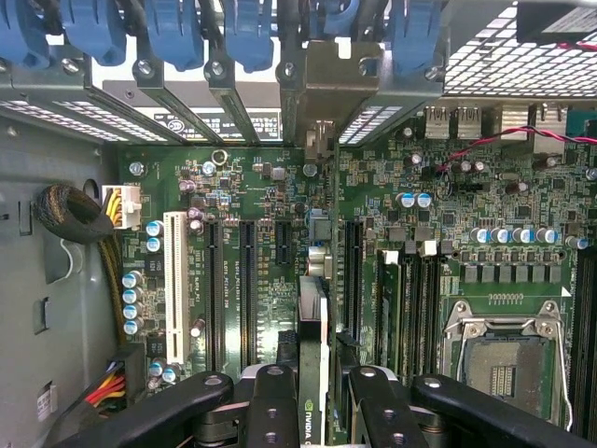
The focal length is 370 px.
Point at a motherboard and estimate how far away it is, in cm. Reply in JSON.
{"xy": [444, 261], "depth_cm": 22.0}
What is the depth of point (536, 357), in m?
0.225
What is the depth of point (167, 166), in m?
0.212
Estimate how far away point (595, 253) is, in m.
0.219
